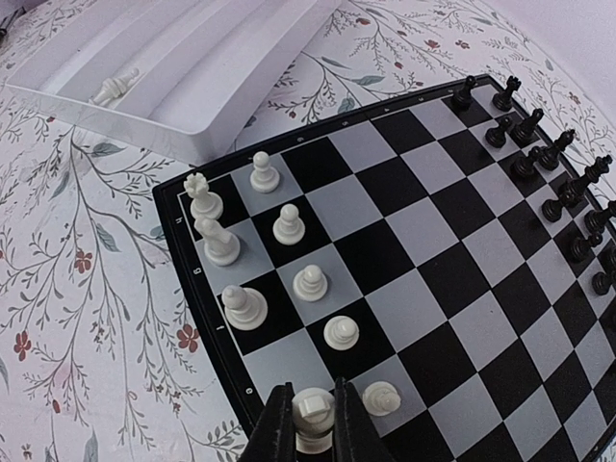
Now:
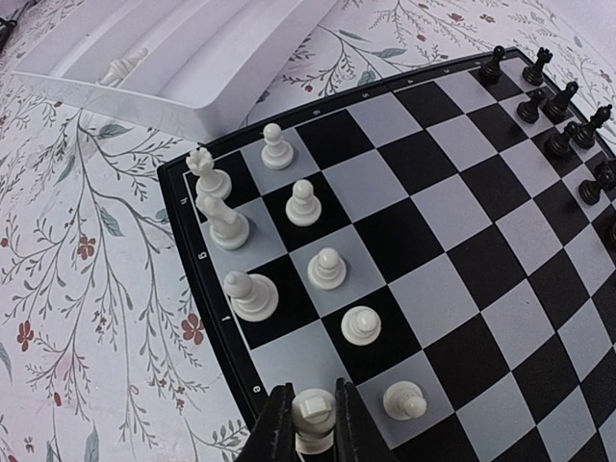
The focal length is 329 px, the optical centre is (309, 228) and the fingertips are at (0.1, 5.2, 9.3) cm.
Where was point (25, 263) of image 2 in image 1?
[21, 275]
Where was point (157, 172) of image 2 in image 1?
[152, 192]
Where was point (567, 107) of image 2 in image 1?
[533, 131]
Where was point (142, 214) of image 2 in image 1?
[138, 231]
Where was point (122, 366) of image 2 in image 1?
[120, 373]
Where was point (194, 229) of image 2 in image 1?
[189, 246]
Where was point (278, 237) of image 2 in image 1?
[266, 254]
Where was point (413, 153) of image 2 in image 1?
[388, 178]
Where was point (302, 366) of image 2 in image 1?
[290, 370]
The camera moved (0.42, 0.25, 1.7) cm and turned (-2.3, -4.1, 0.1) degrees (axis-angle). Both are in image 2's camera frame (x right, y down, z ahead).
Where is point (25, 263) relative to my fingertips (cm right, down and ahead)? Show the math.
In image 1: (21, 275)
Lens distortion: large, but it has little effect on this depth
Corrected for the turn = (21, 275) rotated by (2.3, 4.1, -0.1) degrees = (61, 260)
Shift in x = 61 − 25 = 36 px
Pixels from centre = 61 − 309 = -248 px
Depth = (focal length × move right − pixels from centre × move ahead) ÷ shift = (329 × 0.42 − (-248) × 1.7) ÷ 36 = (138.18 − (-421.6)) ÷ 36 = 559.78 ÷ 36 = 15.5 cm
Right of the camera ≈ -18.2 cm
Down from the camera ≈ 2.2 cm
Offset = (right, down, depth) − fingertips = (-18.2, 2.2, 15.5) − (0.1, 5.2, 9.3) = (-18.3, -3.0, 6.2) cm
Would the fingertips close on that exact spot? no
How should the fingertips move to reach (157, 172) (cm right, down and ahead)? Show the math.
In image 1: (152, 192)
Lens distortion: large, but it has little effect on this depth
Corrected for the turn = (152, 192) rotated by (2.3, 4.1, -0.1) degrees = (179, 180)
Shift in x = 179 − 157 = 22 px
Pixels from centre = 179 − 309 = -130 px
Depth = (focal length × move right − pixels from centre × move ahead) ÷ shift = (329 × 0.42 − (-130) × 1.7) ÷ 22 = (138.18 − (-221)) ÷ 22 = 359.18 ÷ 22 = 16.3 cm
Right of the camera ≈ -8.2 cm
Down from the camera ≈ -3.0 cm
Offset = (right, down, depth) − fingertips = (-8.2, -3.0, 16.3) − (0.1, 5.2, 9.3) = (-8.3, -8.2, 7.0) cm
Would the fingertips close on that exact spot? no
